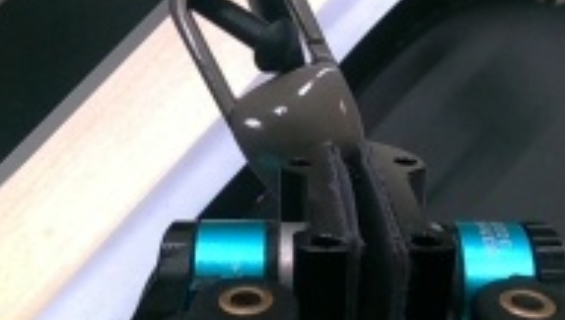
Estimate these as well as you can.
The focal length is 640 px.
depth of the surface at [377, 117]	30 centimeters
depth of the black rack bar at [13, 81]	12 centimeters
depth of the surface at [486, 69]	30 centimeters
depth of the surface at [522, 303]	7 centimeters
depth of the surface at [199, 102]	35 centimeters
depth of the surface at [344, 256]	8 centimeters
